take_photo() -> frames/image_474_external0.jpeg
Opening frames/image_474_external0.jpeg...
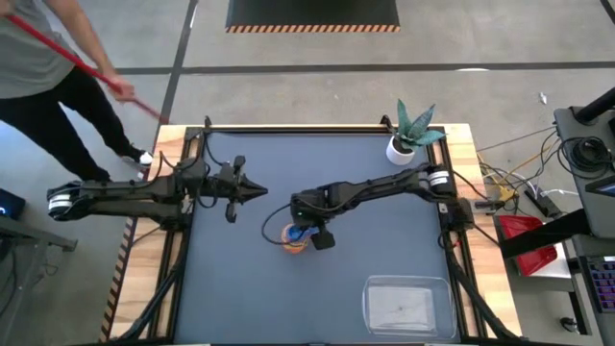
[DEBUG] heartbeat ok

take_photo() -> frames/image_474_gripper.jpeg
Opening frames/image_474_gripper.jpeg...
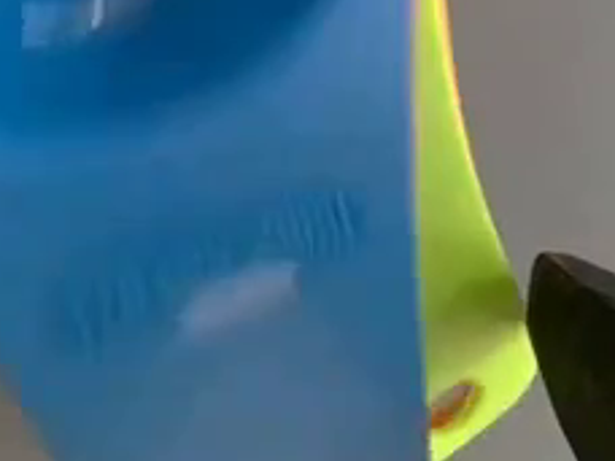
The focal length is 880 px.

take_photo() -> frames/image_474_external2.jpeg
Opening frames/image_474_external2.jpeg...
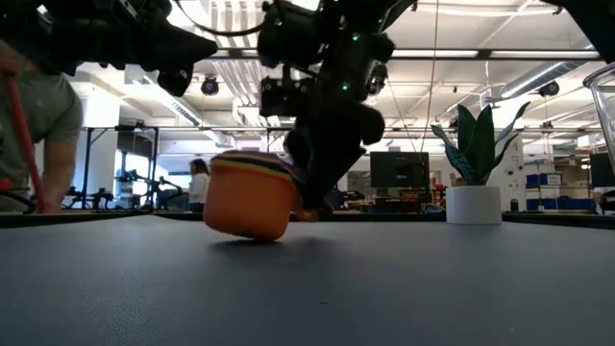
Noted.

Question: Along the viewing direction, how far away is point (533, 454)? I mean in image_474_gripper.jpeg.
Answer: Somewhere near 16.0 centimetres.

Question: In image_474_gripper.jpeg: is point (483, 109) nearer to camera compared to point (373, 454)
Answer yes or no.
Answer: No

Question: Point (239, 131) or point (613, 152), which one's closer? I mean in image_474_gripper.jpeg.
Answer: Should be point (239, 131).

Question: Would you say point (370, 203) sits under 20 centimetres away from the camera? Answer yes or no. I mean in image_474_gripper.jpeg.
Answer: Yes

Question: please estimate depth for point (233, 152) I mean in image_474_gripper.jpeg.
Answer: Depth: 7.3 centimetres.

